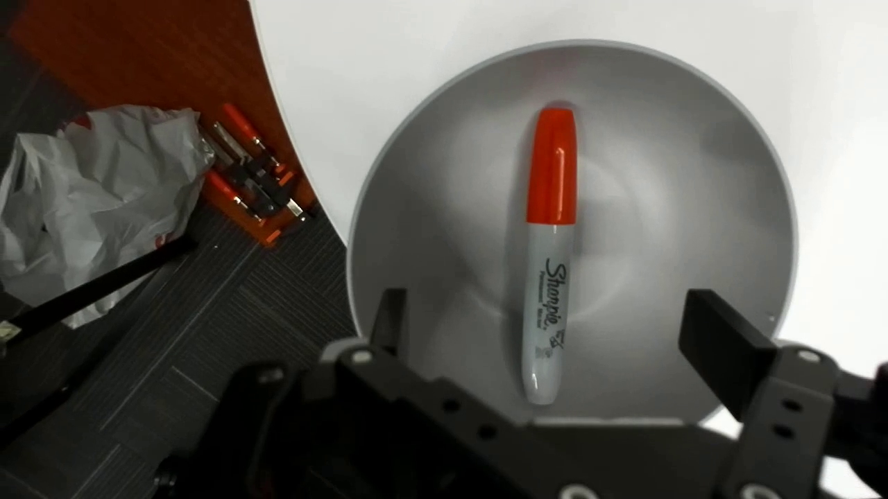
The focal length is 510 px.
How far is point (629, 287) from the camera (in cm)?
25.5
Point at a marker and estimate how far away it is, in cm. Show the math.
Location: (551, 259)
Edges: (539, 405), (557, 109)
Size in pixels = √((557 - 539)² + (405 - 109)²) = 297 px
True size ≈ 13.6 cm
Depth = focal length · true size / size in pixels = 510 · 13.6 / 297 = 23.4 cm
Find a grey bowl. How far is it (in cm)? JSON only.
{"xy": [669, 176], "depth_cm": 23.1}
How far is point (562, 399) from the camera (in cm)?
24.3
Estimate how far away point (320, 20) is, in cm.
22.8
